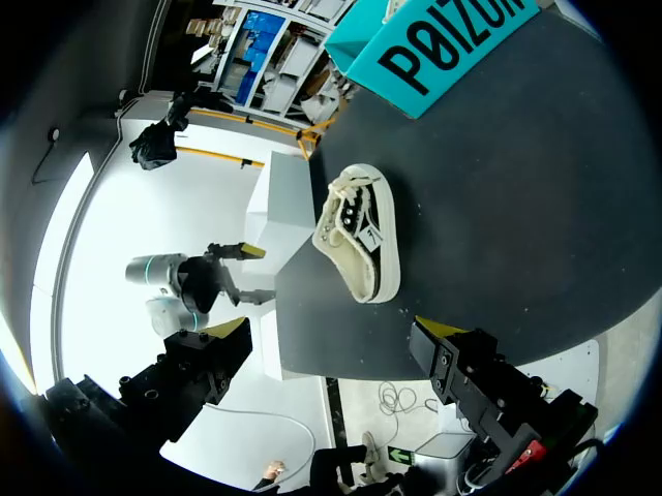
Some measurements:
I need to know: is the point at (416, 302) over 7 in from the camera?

Yes

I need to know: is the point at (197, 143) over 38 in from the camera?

Yes

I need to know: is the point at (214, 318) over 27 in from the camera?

Yes

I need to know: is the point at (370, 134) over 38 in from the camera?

No

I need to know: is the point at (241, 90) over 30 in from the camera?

Yes

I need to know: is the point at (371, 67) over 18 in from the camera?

No

